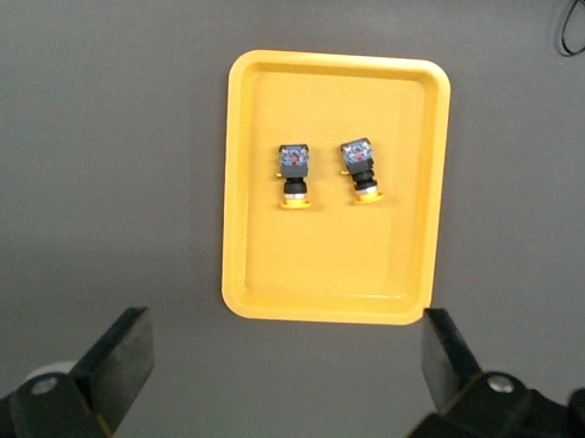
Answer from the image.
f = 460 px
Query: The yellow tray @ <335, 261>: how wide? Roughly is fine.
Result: 27 cm
